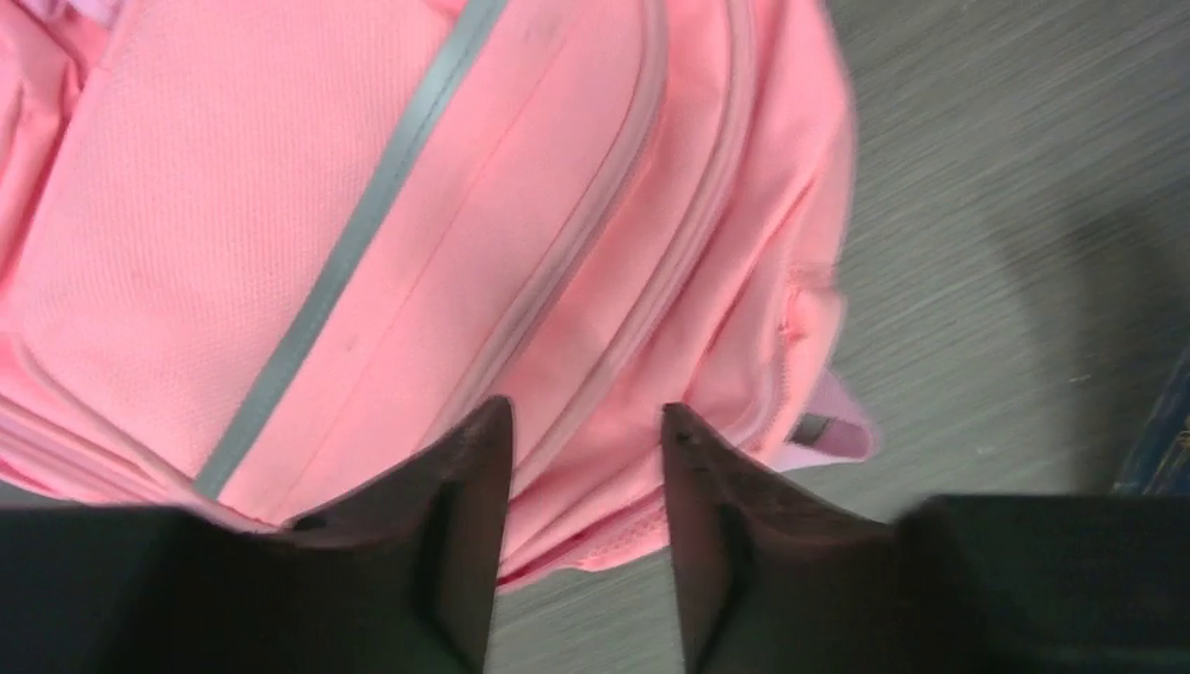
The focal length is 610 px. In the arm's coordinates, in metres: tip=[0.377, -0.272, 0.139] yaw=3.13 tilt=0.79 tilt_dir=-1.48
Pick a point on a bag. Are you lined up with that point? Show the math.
Bag: at (410, 207)
Where the gripper would land if it went straight down: (596, 393)
Offset right in the picture ≈ -0.049 m
Offset up in the picture ≈ 0.052 m
Picture right, in the arm's axes = (cos(yaw), sin(yaw)) = (cos(3.13), sin(3.13)) = (-1.000, 0.012)
Picture up, in the arm's axes = (-sin(yaw), cos(yaw)) = (-0.012, -1.000)
Move = offset right × picture right + offset up × picture up = -0.049 × (-1.000, 0.012) + 0.052 × (-0.012, -1.000) = (0.048, -0.053) m
Goal = tip + move = (0.377, -0.272) + (0.048, -0.053) = (0.425, -0.325) m
Distance to move = √(0.048² + (-0.053)²) = 0.072 m
Lined up (within 0.02 m)? 0.072 ≥ 0.02, so no
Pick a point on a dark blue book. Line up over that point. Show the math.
Dark blue book: at (1154, 473)
Where the gripper would land if it went straight down: (596, 393)
Offset right in the picture ≈ 0.208 m
Offset up in the picture ≈ -0.042 m
Picture right, in the arm's axes = (cos(yaw), sin(yaw)) = (cos(3.13), sin(3.13)) = (-1.000, 0.012)
Picture up, in the arm's axes = (-sin(yaw), cos(yaw)) = (-0.012, -1.000)
Move = offset right × picture right + offset up × picture up = 0.208 × (-1.000, 0.012) + (-0.042) × (-0.012, -1.000) = (-0.207, 0.044) m
Goal = tip + move = (0.377, -0.272) + (-0.207, 0.044) = (0.170, -0.228) m
Distance to move = √((-0.207)² + 0.044²) = 0.212 m
Lined up to begin with (within 0.02 m)? 0.212 ≥ 0.02, so no
